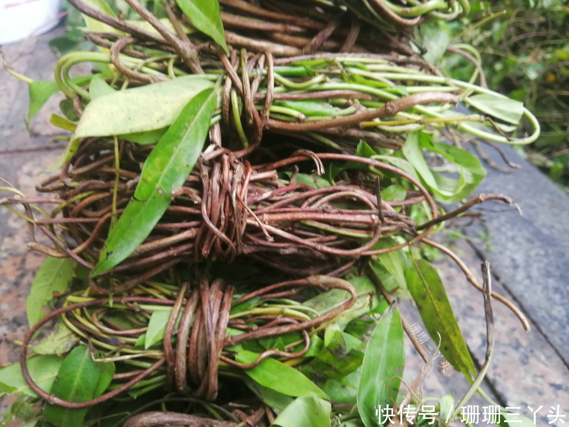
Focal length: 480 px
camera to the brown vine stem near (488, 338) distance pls 19.5 cm or so.
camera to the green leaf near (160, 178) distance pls 19.9 cm or so.
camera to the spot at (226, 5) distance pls 25.8 cm or so.
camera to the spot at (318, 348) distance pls 23.6 cm or so.
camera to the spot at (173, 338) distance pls 22.5 cm or so.
